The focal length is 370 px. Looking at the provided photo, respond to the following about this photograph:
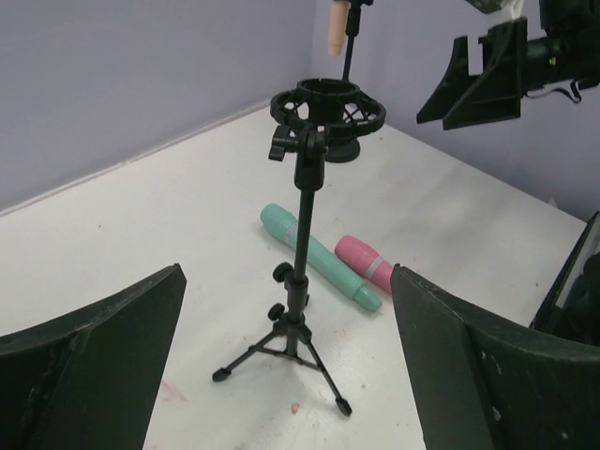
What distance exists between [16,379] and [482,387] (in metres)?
0.088

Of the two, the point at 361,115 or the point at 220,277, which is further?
the point at 220,277

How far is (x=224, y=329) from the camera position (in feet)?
1.576

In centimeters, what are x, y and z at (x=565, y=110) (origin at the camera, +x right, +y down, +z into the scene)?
(47.6, -21.6, 65.6)

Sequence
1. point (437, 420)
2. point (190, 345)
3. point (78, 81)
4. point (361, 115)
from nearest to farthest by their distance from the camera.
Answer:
point (437, 420) → point (361, 115) → point (190, 345) → point (78, 81)

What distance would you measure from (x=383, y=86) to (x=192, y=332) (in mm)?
709

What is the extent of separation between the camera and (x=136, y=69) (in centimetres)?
65.0

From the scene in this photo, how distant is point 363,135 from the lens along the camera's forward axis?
0.903 feet

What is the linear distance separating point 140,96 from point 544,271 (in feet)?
2.526

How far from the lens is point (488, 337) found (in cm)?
7.7

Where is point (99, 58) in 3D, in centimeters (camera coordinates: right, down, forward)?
(-33.3, -28.0, 59.6)

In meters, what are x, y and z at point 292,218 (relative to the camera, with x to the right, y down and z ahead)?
(-0.015, -0.016, 0.577)

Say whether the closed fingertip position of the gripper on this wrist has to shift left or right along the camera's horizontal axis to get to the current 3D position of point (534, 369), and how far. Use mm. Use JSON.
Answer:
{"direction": "right", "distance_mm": 43}

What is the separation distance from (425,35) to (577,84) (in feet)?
1.291

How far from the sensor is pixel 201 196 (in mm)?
659

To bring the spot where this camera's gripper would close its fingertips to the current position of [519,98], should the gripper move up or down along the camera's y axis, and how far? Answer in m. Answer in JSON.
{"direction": "up", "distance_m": 0.161}

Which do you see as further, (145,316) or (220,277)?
(220,277)

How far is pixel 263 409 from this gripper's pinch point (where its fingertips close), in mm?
326

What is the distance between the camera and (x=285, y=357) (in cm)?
44.5

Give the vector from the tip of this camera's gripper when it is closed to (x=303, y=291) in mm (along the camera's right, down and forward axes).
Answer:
(7, 38, 192)

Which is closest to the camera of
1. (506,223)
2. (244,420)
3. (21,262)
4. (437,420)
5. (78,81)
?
(437,420)

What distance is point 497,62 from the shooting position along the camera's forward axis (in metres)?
0.387

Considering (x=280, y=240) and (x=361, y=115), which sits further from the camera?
(x=280, y=240)

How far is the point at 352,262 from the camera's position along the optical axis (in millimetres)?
538

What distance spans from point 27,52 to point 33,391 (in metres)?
0.638

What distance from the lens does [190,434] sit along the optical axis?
1.283 ft

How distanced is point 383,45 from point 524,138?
363 mm
